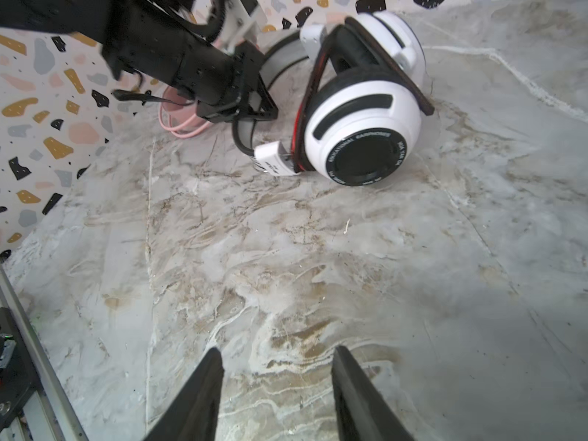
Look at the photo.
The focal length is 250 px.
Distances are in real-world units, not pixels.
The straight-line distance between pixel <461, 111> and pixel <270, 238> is 0.26m.
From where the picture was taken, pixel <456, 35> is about 0.37m away.
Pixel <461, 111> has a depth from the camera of 0.30m.
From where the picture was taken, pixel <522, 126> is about 0.27m away.
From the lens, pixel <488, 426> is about 0.17m away.
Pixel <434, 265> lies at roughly 0.23m from the camera.
